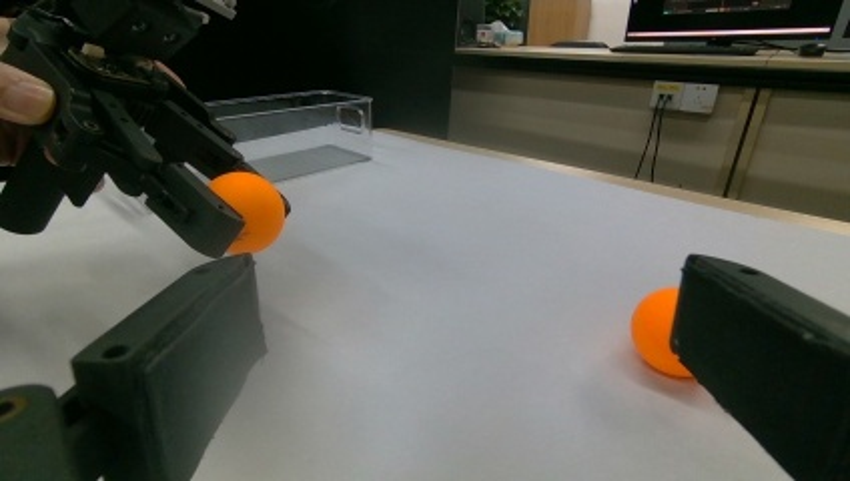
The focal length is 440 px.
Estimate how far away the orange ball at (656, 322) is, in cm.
19.2
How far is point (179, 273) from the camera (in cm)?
28.7
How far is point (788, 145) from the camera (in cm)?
120.9
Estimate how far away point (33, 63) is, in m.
0.176
